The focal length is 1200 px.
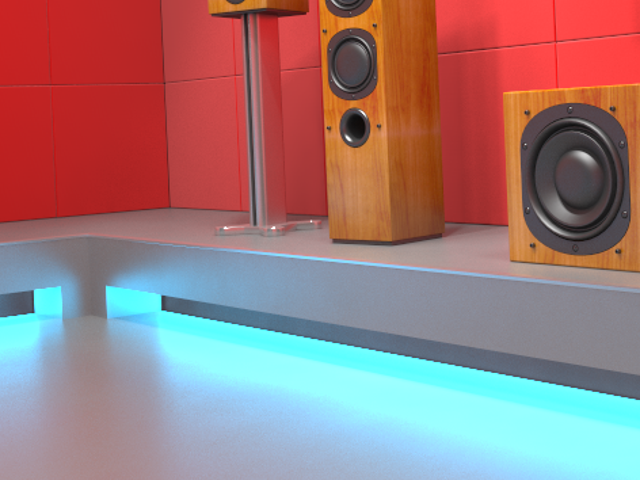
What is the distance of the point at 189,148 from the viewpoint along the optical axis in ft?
15.3

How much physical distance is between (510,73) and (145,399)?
56.7 inches

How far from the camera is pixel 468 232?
3.27 meters

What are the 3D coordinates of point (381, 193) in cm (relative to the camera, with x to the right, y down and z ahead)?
(15, -12, 300)

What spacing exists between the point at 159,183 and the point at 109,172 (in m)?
0.23

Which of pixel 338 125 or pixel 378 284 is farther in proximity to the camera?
pixel 338 125

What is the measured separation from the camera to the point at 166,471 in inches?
79.1

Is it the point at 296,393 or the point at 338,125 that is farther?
the point at 338,125

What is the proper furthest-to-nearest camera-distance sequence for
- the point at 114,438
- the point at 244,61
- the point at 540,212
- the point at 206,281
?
the point at 244,61 > the point at 206,281 > the point at 540,212 > the point at 114,438

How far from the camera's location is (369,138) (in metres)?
3.01

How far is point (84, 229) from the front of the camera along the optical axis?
389 centimetres

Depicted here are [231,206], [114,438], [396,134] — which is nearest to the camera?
[114,438]

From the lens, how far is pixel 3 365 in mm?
2967

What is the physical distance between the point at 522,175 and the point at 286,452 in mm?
818

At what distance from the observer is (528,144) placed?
251 cm

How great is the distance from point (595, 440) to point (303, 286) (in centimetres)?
94

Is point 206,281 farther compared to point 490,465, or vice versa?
point 206,281

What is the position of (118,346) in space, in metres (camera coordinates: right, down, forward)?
(-0.53, 0.28, 3.17)

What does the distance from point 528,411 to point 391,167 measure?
0.86m

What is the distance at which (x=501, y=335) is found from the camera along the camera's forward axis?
239 centimetres

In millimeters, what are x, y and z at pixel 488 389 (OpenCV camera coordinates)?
(345, 305, 2519)

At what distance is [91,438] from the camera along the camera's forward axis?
7.33 ft

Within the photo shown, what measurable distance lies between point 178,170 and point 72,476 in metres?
2.82
